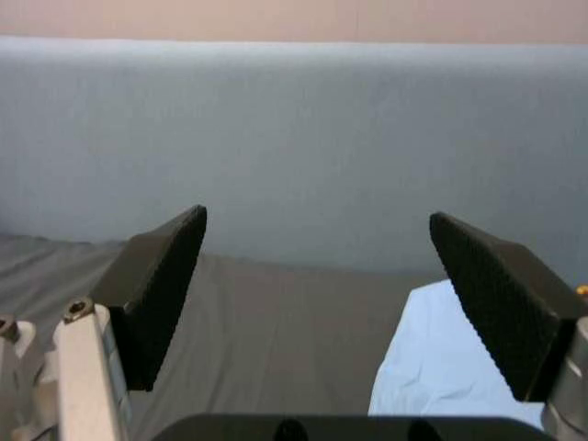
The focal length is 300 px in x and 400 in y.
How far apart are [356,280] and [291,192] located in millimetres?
218

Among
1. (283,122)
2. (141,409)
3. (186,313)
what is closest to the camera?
(141,409)

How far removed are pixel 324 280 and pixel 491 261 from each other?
491mm

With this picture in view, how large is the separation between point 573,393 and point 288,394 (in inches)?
13.65

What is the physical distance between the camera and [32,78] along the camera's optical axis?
26.39 inches

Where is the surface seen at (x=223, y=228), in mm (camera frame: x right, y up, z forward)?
(-166, -11, 737)

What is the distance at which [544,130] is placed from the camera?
595 millimetres

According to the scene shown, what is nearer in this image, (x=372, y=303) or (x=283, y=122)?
(x=372, y=303)

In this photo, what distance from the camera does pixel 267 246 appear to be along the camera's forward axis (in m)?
0.739

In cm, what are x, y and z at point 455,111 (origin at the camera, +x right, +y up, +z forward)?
(33.4, 16.9, 60.3)

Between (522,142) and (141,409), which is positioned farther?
(522,142)

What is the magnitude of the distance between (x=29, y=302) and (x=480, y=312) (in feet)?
2.287

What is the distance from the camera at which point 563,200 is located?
0.627 metres

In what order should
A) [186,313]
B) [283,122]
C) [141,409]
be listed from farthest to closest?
[283,122]
[186,313]
[141,409]

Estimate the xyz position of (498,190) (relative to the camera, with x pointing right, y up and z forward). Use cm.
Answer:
(44.6, 5.1, 63.7)

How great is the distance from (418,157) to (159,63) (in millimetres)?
576

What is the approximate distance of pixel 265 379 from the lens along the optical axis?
1.324 ft

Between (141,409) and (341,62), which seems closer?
(141,409)

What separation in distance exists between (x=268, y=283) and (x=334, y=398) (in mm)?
232

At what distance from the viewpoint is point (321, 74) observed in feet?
2.010

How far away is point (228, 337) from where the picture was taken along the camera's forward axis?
462 mm

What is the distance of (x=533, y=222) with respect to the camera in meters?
0.648

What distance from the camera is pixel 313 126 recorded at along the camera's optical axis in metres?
0.642
